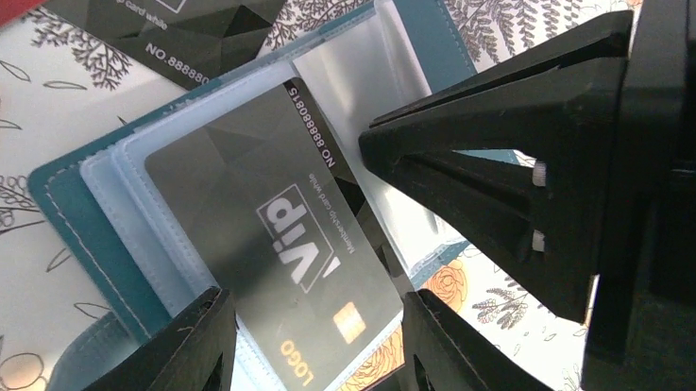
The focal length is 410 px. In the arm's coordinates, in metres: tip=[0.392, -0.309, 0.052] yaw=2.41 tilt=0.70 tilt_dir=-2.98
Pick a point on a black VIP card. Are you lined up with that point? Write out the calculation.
Black VIP card: pixel (182, 3)
Where the gripper would land, going straight down: (275, 288)
Gap right in the picture ~ -0.026 m
Gap up in the picture ~ 0.087 m
Picture right, in the arm's axes = (cos(yaw), sin(yaw)) = (cos(2.41), sin(2.41)) = (-0.744, 0.668)
Picture up, in the arm's axes = (-sin(yaw), cos(yaw)) = (-0.668, -0.744)
Move = gap right * picture right + gap up * picture up = -0.026 * (-0.744, 0.668) + 0.087 * (-0.668, -0.744) = (-0.039, -0.082) m
New position = tip + move = (0.392, -0.309) + (-0.039, -0.082) = (0.353, -0.391) m
Distance to move = sqrt((-0.039)**2 + (-0.082)**2) = 0.091 m
Lined up (within 0.02 m)? 0.091 >= 0.02, so no
